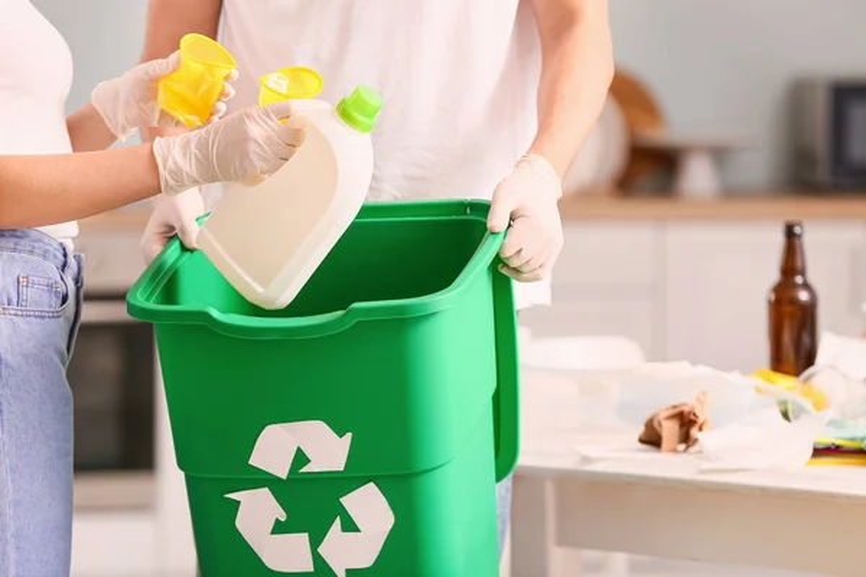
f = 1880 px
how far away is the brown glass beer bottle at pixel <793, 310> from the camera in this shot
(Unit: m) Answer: 2.83 m.
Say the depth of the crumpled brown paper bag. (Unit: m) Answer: 2.49 m.
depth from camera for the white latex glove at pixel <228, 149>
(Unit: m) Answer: 2.10 m.
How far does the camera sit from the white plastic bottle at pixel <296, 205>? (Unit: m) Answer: 2.08 m.
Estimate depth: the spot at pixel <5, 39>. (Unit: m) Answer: 2.16 m.
